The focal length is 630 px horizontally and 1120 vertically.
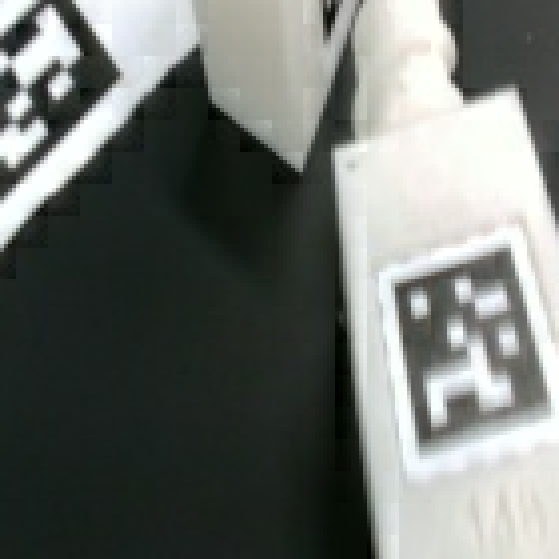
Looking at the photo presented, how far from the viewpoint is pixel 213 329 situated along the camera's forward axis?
15.6cm

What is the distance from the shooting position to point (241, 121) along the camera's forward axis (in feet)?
0.594

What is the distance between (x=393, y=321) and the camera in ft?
0.338

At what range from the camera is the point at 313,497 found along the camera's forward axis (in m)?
0.132

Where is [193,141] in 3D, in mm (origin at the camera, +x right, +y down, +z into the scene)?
(-25, -22, 185)

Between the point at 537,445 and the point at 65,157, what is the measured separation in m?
0.148

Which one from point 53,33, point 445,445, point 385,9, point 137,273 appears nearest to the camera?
point 445,445

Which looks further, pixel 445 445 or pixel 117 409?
pixel 117 409

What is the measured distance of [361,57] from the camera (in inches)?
5.65

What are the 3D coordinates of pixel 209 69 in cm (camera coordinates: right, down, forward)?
(-2.0, -3.3, 18.2)

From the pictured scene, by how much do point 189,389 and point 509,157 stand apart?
7.8 centimetres

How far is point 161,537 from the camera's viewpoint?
5.33 inches

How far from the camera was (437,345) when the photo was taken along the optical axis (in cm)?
9.9

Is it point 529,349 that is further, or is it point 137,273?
point 137,273

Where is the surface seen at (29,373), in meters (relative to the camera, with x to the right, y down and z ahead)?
(-0.063, 0.013, 0.162)

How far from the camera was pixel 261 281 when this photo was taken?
0.521ft

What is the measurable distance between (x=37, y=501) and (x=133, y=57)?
3.61 inches

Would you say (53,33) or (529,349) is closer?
(529,349)

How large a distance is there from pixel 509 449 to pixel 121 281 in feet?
0.359

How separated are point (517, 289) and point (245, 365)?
0.223ft

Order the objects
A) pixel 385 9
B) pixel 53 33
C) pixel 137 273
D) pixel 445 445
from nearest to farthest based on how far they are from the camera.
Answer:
pixel 445 445
pixel 385 9
pixel 137 273
pixel 53 33

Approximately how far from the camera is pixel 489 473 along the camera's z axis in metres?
0.089
